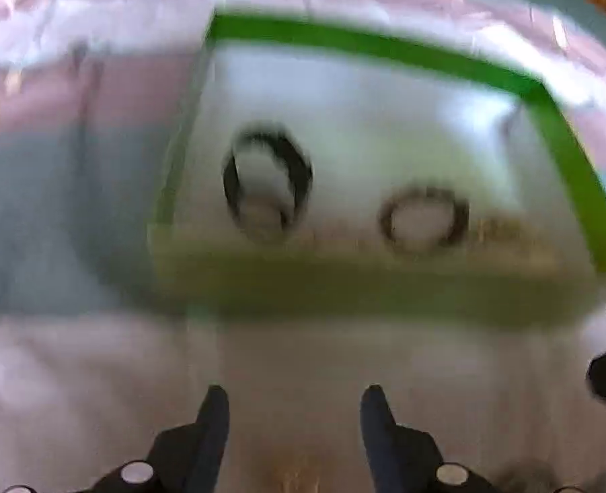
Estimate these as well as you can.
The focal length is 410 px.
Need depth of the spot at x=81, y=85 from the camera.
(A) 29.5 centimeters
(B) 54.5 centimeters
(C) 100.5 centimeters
A
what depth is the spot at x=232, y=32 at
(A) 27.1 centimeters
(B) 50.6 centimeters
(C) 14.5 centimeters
A
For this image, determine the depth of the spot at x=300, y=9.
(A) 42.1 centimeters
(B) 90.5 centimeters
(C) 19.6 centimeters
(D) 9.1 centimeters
A
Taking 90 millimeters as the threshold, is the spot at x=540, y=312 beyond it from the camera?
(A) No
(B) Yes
B
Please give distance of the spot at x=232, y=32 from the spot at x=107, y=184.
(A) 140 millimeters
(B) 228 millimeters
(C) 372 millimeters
A
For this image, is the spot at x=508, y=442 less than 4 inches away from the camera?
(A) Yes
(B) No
B
